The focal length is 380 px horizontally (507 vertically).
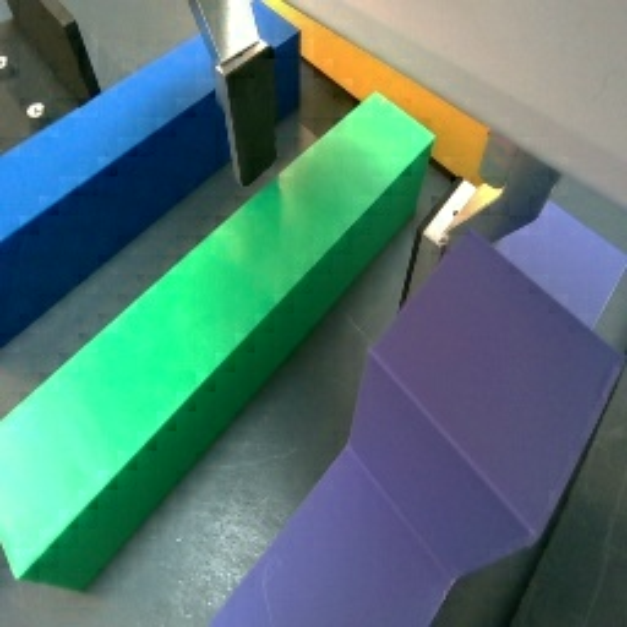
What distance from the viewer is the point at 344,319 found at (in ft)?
0.593

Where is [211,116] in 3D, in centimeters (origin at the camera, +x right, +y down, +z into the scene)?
(-4.9, -7.7, 19.8)

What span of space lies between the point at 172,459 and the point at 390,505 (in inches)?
3.36

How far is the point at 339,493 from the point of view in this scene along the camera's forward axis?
0.085 m

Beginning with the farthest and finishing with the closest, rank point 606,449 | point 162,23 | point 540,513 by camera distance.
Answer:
point 162,23, point 606,449, point 540,513

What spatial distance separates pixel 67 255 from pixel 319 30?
18.0 centimetres

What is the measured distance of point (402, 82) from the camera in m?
0.214

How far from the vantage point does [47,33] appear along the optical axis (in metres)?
0.218

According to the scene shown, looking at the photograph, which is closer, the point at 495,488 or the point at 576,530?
the point at 495,488

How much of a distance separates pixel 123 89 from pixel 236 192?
0.067m

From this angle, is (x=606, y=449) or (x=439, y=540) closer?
(x=439, y=540)

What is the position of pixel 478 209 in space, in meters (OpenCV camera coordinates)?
(0.047, -0.021, 0.103)

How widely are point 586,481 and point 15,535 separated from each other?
18.9 centimetres

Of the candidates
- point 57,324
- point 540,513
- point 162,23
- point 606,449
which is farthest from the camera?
point 162,23

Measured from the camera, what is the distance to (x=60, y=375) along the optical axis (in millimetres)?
127

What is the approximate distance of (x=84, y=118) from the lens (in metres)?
0.180

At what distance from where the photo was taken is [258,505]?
0.146 meters

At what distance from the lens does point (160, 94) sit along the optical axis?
18.9cm

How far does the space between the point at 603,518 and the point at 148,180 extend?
216 millimetres

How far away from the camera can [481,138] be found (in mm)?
195

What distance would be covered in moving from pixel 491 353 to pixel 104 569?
14.3cm

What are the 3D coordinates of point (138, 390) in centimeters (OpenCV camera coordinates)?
(-5.5, 1.9, 12.5)

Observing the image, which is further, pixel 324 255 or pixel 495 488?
pixel 324 255
